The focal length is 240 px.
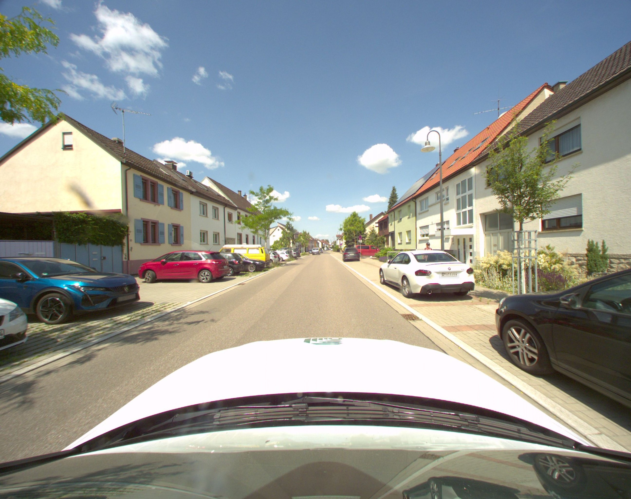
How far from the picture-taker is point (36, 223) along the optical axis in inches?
423

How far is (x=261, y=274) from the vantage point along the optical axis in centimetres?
1572

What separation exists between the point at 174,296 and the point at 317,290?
16.5 feet

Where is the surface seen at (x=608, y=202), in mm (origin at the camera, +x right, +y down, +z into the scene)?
(9892, -1550, 8080)

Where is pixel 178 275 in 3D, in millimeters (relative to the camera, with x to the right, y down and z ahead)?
(-7014, 1338, 11667)

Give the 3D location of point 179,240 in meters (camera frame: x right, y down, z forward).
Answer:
(-11.91, -0.67, 20.04)

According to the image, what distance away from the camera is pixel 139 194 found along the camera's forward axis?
51.5 ft

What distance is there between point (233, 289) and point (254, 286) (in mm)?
963

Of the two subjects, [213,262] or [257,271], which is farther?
[257,271]

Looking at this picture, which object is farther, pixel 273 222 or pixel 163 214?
pixel 273 222

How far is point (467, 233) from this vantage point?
51.2ft

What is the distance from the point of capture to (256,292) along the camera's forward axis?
28.4 ft

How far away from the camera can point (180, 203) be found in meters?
20.2

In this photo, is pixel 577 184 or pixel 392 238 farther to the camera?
pixel 392 238

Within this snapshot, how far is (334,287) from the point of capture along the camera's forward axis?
9460mm

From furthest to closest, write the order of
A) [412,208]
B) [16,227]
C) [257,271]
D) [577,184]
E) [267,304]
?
[412,208]
[257,271]
[16,227]
[577,184]
[267,304]

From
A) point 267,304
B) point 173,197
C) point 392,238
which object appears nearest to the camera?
point 267,304

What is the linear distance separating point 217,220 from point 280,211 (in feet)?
31.7

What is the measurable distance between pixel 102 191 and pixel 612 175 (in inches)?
944

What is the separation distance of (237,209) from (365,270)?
23352mm

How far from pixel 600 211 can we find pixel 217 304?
43.7 feet

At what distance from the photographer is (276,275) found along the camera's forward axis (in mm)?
14893

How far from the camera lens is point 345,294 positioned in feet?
25.7
